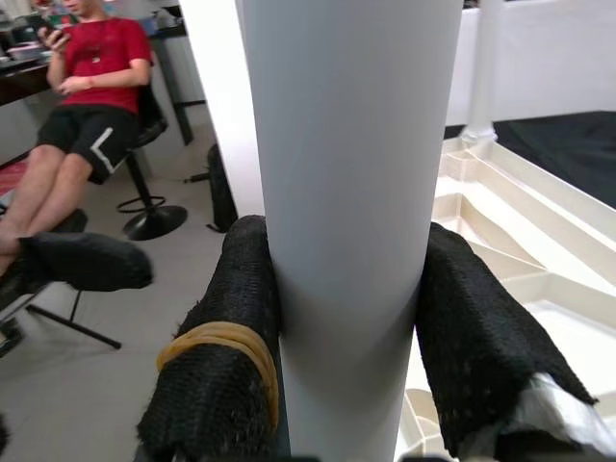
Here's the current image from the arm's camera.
Could you estimate how much farther the spot at pixel column 487, row 169 is from the camera than the spot at pixel column 359, row 301? Use a full sentence.
The range offset of the spot at pixel column 487, row 169 beyond the spot at pixel column 359, row 301 is 0.477 meters.
Need depth of the spot at pixel column 33, row 241 from the camera. Use a full sentence.
Measured from the camera, the spot at pixel column 33, row 241 is 0.191 meters away.
Tell me the distance between the spot at pixel column 532, row 224 and the spot at pixel column 311, row 346. Use a full sentence.
The distance of the spot at pixel column 532, row 224 from the spot at pixel column 311, row 346 is about 0.461 meters.
What is the depth value of the spot at pixel column 532, row 224? Use a full sentence.
The spot at pixel column 532, row 224 appears at a camera distance of 0.457 meters.
From where this photo was taken, how far away is the spot at pixel column 311, row 346? Use a full sentence.
The estimated depth of the spot at pixel column 311, row 346 from the camera is 0.081 meters.
Could you estimate how far the spot at pixel column 388, row 366 is from the camera? Use a full sentence.
The spot at pixel column 388, row 366 sits 0.086 meters from the camera.
